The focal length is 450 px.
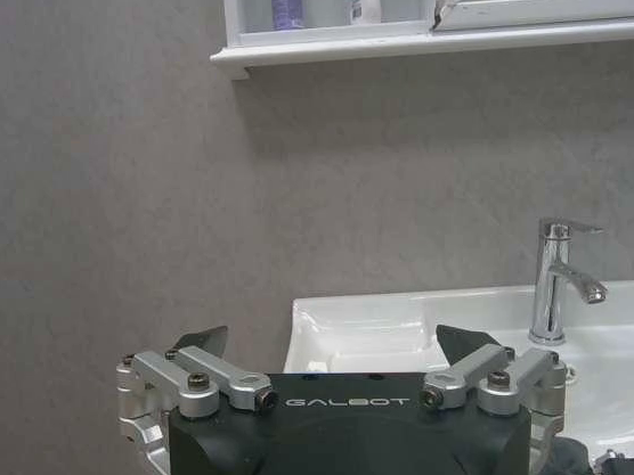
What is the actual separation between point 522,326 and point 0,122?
0.913m

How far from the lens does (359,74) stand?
26.96 inches

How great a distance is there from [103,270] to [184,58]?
1.244 ft

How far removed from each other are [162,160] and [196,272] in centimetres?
19.5

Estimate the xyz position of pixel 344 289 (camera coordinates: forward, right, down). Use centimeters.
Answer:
(74.9, 4.7, 8.7)

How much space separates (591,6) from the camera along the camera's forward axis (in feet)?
1.833

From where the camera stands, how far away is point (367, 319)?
2.355 feet

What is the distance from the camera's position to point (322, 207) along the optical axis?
0.725 meters

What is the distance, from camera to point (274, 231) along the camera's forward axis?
28.98 inches

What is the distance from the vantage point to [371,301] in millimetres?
731

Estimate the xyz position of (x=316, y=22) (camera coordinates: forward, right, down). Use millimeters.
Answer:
(687, -1, -334)

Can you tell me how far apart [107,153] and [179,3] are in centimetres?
26.2

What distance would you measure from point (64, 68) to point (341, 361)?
2.085ft

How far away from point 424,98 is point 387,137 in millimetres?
81

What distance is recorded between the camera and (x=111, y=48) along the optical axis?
0.694 meters

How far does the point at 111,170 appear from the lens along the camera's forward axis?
28.68 inches

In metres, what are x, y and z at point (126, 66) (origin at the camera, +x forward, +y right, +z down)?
(0.698, -0.303, -0.272)

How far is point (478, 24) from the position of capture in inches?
22.32
